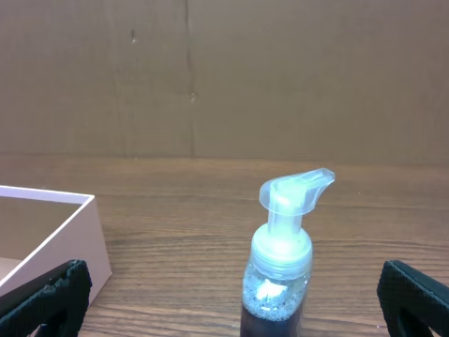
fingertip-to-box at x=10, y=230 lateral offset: left by 25 cm
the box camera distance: 34 cm
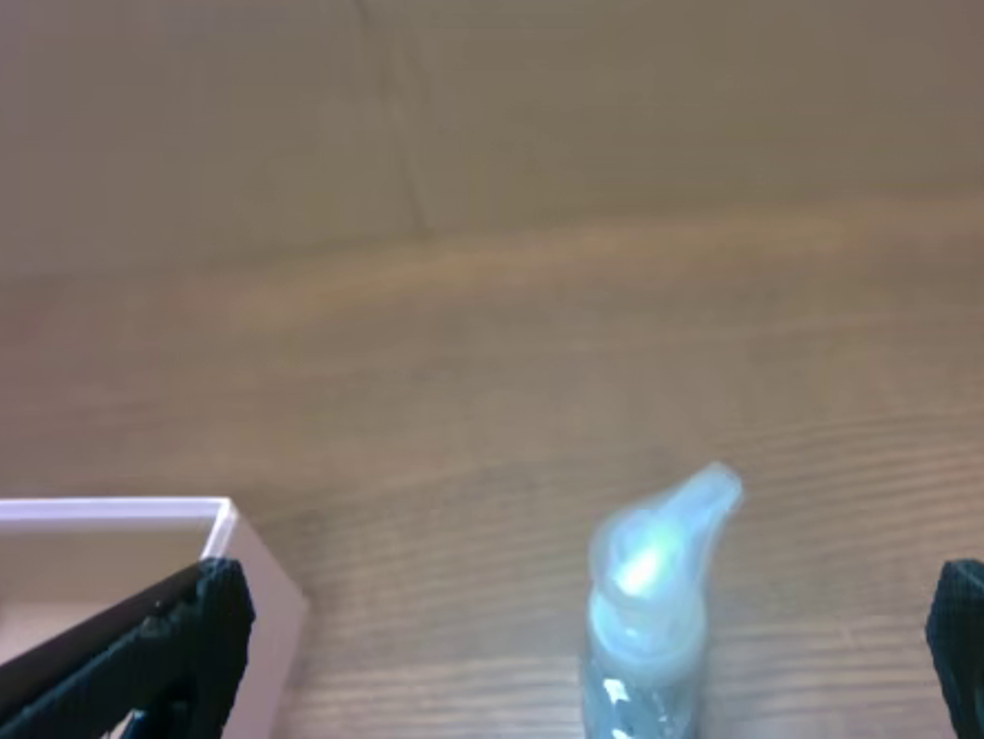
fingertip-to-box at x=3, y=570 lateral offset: left by 30 cm
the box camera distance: 37 cm
